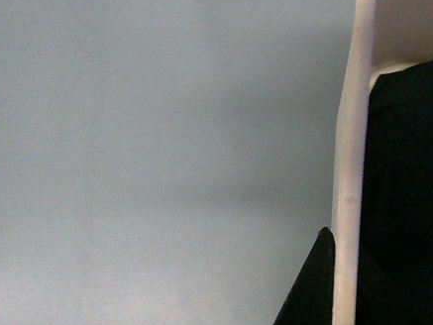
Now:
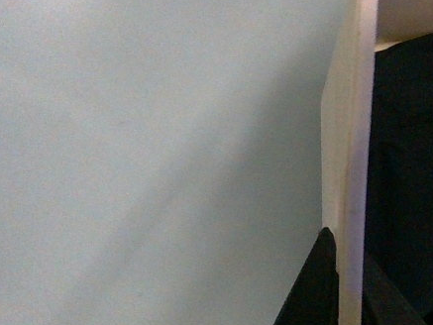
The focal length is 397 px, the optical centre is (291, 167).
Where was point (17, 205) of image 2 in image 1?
[40, 213]
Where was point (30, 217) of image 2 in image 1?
[52, 225]
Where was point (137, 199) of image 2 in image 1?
[156, 212]
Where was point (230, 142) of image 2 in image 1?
[249, 158]
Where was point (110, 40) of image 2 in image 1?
[135, 53]
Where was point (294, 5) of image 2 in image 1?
[317, 25]
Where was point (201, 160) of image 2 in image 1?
[221, 175]
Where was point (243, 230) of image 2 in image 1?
[259, 246]
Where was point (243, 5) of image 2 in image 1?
[266, 23]
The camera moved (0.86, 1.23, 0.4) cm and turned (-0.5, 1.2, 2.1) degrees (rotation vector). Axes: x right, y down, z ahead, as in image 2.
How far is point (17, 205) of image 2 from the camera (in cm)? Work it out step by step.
Match in image 1: (40, 213)
Lens distortion: too large to triangulate
Depth by eye ~ 31.9 cm
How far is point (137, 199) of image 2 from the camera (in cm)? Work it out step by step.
Match in image 1: (156, 212)
Lens distortion: small
Without the rotation = (156, 212) rotated by (0.5, -1.2, -2.1) degrees = (148, 214)
Disparity in y = 214 - 199 = 15 px
Pixels from centre = 214 - 167 = 47 px
Depth = (focal length * move down - pixels from centre * move ahead) / disparity = (397 * 1.23 - 47 * 0.4) / 15 = (488.31 - 18.8) / 15 = 469.51 / 15 = 31.3 cm
